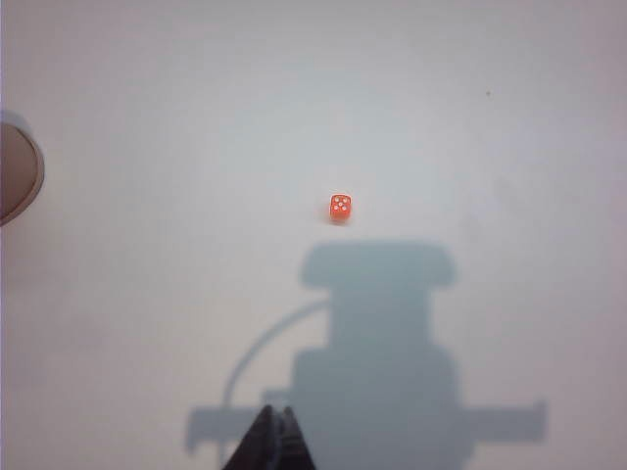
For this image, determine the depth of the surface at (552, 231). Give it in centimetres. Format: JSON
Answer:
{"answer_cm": 27.1}
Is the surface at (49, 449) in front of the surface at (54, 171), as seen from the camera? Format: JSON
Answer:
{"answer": true}
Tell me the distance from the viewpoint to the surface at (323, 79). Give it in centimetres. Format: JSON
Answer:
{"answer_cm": 29.8}
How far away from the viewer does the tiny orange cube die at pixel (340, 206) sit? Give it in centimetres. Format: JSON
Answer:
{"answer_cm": 26.6}
